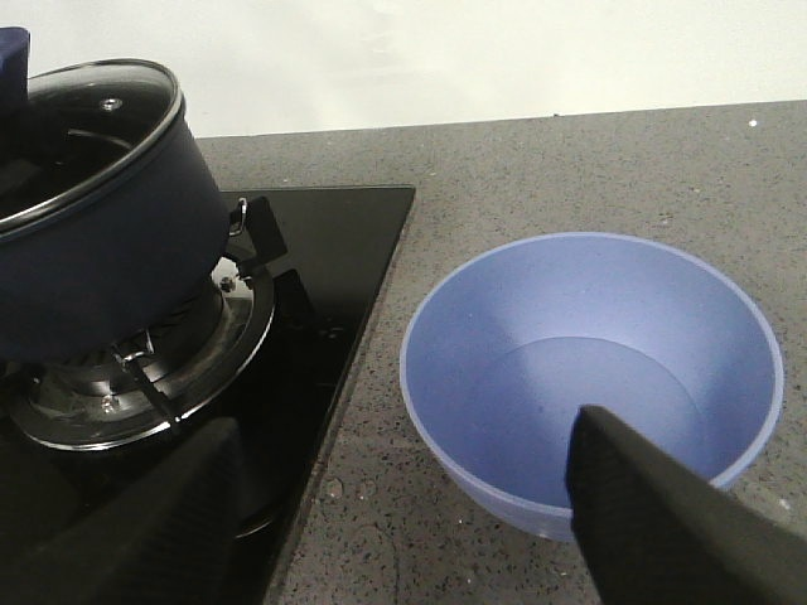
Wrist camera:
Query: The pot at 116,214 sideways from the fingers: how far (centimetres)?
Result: 13 cm to the left
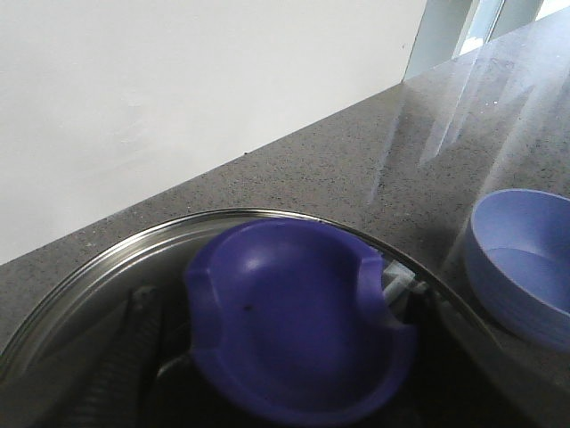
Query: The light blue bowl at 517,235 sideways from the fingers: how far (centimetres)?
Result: 21 cm to the right
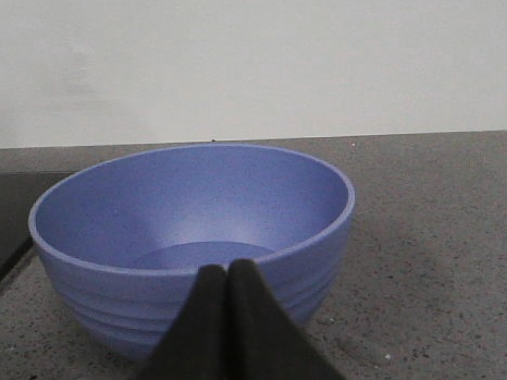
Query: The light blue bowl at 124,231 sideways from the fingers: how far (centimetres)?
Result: 6 cm to the left
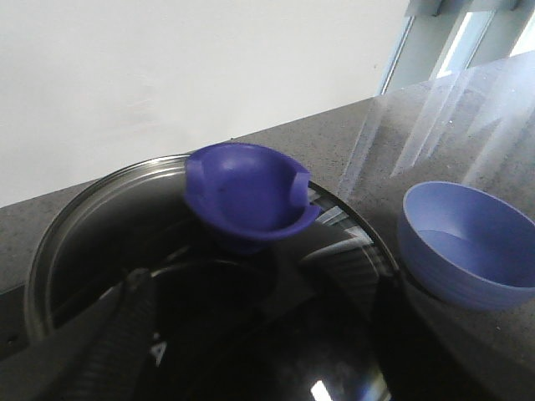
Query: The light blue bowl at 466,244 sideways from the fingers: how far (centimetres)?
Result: 22 cm to the right
